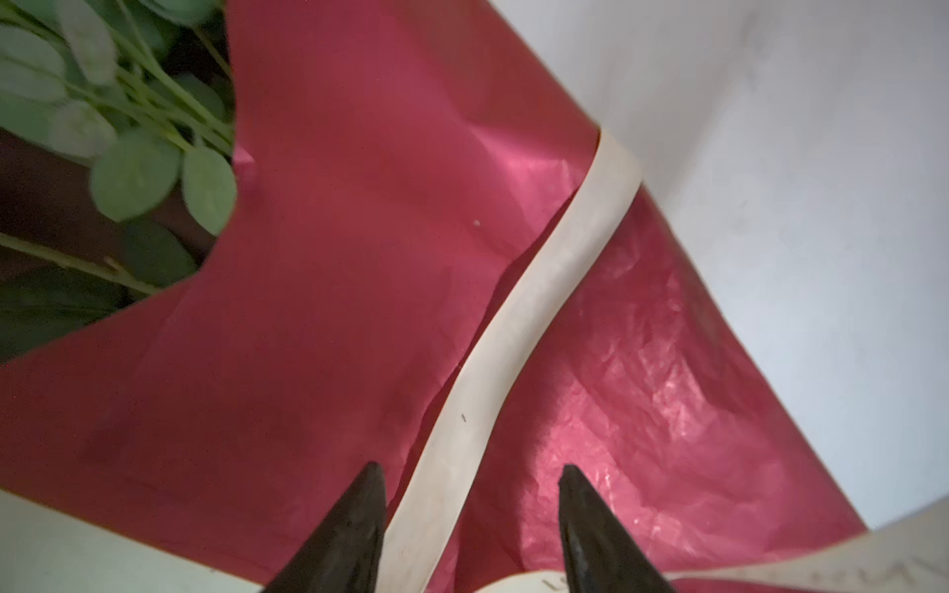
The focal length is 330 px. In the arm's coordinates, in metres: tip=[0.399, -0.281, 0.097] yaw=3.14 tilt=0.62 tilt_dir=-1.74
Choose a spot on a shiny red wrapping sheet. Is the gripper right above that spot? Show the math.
Shiny red wrapping sheet: at (195, 423)
Spot straight below the gripper: (454, 430)
Offset right in the picture ≈ -0.109 m
Offset up in the picture ≈ 0.008 m
Picture right, in the arm's axes = (cos(yaw), sin(yaw)) = (cos(3.14), sin(3.14)) = (-1.000, 0.002)
Picture up, in the arm's axes = (-sin(yaw), cos(yaw)) = (-0.002, -1.000)
Move = offset right * picture right + offset up * picture up = -0.109 * (-1.000, 0.002) + 0.008 * (-0.002, -1.000) = (0.109, -0.008) m
Target = tip + move = (0.399, -0.281) + (0.109, -0.008) = (0.508, -0.289) m
Length of the move = sqrt(0.109^2 + (-0.008)^2) = 0.109 m
Lined up (within 0.02 m)? 0.109 >= 0.02, so no
